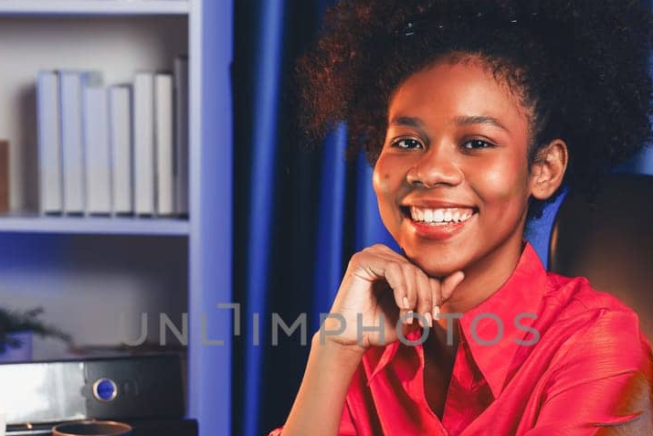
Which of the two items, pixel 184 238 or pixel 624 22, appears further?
pixel 184 238

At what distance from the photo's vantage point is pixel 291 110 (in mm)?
2285

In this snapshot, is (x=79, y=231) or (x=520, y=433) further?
(x=79, y=231)

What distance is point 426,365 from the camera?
1423 mm

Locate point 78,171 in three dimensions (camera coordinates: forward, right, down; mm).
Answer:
(2318, -456, -85)

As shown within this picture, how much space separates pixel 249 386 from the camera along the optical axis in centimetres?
231

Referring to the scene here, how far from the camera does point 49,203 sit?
232 cm

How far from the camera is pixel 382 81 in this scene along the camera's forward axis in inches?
61.5

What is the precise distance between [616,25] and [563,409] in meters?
0.51

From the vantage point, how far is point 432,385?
1412mm

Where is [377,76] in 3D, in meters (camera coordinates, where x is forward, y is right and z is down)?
(1.58, 0.06, -0.18)

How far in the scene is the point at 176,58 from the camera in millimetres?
2290

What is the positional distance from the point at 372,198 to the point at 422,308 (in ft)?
3.04

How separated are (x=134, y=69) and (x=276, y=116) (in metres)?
0.40

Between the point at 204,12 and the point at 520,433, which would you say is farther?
the point at 204,12

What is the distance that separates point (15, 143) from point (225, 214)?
1.57 feet

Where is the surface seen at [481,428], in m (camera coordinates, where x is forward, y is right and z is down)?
(1.29, 0.16, 0.22)

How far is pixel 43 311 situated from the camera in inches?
99.8

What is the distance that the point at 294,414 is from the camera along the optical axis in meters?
1.31

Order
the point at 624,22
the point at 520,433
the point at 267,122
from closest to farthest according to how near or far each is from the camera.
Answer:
the point at 520,433
the point at 624,22
the point at 267,122

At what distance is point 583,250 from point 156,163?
1.01 m

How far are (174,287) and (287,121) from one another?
478 millimetres

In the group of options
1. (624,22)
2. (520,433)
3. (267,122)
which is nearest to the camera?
(520,433)
